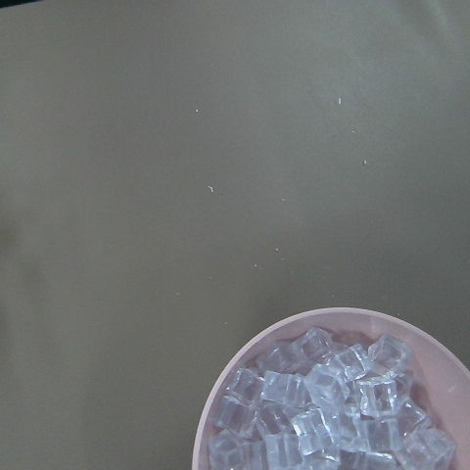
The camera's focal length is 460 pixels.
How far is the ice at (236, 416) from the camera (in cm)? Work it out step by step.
Real size ≈ 2.1 cm
Edges: (231, 429), (243, 403)
Size in pixels = √((243 − 231)² + (429 − 403)²) = 29 px
Depth = focal length × real size / size in pixels = 460 × 2.1 / 29 = 33.3 cm
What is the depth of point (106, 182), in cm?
43.2
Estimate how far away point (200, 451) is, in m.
0.281
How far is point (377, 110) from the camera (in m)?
0.465
